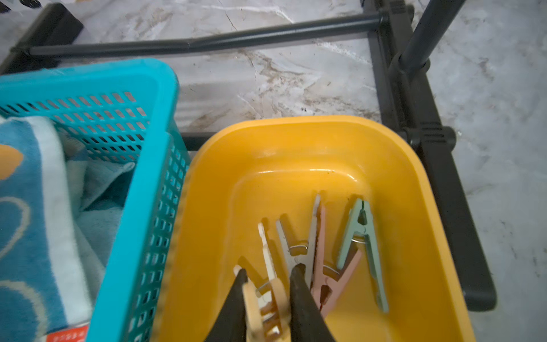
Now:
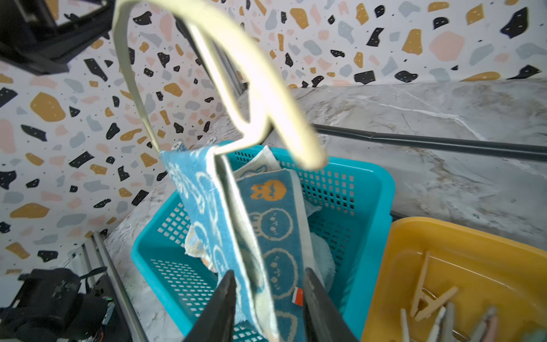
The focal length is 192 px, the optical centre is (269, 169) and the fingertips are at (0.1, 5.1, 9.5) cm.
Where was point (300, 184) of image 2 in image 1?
[60, 139]
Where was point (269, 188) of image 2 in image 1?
out of view
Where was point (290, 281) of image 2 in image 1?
[30, 331]
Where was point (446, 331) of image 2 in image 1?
[282, 249]
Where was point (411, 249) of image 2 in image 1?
[249, 171]
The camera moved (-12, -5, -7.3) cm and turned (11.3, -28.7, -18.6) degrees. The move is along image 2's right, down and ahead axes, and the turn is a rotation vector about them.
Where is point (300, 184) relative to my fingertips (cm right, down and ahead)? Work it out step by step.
In image 1: (60, 139)
Lens distortion: small
With the camera's turn undone = (60, 139) rotated by (-11.3, 28.7, 18.6) degrees = (214, 147)
Parallax in x = 214 - 300 = -86 px
Pixels from centre = 214 - 269 = -55 px
Depth = (focal length * move right - pixels from centre * move ahead) / parallax = (192 * (-12) - (-55) * (-7.3)) / (-86) = (-2304 - 401.5) / (-86) = -2705.5 / (-86) = 31.5 cm
Right of the camera: about 5.0 cm
Down from the camera: about 2.3 cm
Offset = (right, down, depth) - fingertips = (5.0, 2.3, 31.5) - (0.1, 5.1, 9.5) = (4.9, -2.8, 22.0) cm
If I closed now, would that point be between the fingertips? no
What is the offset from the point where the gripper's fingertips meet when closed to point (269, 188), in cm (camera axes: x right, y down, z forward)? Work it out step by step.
In image 1: out of view, so can't triangulate
Estimated depth: about 31.1 cm
Right of the camera: about 0.1 cm
Down from the camera: about 2.8 cm
Offset = (right, down, depth) - fingertips = (0.1, 2.8, 31.1) - (0.1, 5.1, 9.5) = (0.0, -2.3, 21.6) cm
If I closed now, would that point be between the fingertips? no
